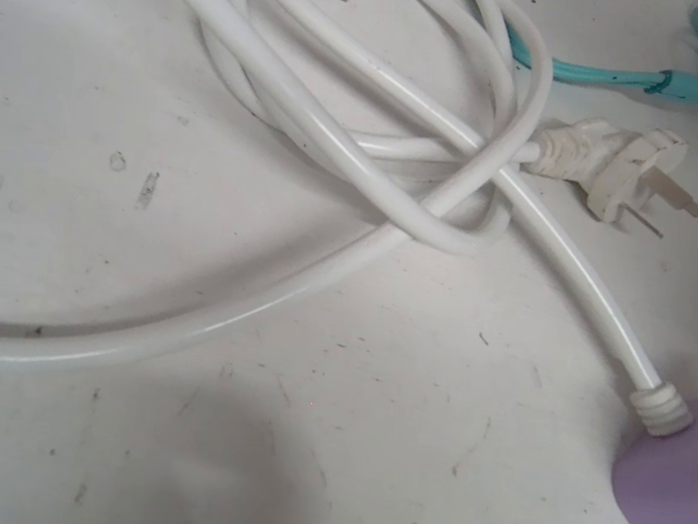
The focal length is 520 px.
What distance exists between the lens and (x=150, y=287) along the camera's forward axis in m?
0.126

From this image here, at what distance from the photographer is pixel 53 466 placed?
0.103m

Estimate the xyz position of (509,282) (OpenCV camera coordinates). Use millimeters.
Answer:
(51, 7, 173)

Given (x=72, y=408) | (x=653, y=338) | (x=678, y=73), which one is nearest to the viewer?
(x=72, y=408)

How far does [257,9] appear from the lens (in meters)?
0.178

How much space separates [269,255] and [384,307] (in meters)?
0.036

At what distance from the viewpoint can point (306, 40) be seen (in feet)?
0.592

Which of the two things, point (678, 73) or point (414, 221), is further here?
point (678, 73)

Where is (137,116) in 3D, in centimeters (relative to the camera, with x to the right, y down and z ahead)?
(-6.0, -3.8, 14.3)

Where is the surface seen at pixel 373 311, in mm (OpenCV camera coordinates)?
(6, 13, 148)

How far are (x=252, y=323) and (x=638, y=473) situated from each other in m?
0.118

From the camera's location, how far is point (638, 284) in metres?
0.197

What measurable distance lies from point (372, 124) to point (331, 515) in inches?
4.50

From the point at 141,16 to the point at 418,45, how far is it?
0.101m

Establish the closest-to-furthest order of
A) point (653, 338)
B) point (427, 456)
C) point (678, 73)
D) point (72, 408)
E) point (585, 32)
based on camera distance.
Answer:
point (72, 408) < point (427, 456) < point (653, 338) < point (678, 73) < point (585, 32)

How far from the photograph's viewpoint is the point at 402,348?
147 mm

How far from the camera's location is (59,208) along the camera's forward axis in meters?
0.124

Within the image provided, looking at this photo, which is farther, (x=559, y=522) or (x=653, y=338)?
(x=653, y=338)

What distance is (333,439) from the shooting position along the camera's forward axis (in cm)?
13.0

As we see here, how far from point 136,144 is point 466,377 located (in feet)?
0.364

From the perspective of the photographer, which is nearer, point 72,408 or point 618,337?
point 72,408

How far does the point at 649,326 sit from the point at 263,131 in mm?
148

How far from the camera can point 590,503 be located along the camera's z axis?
0.153 m
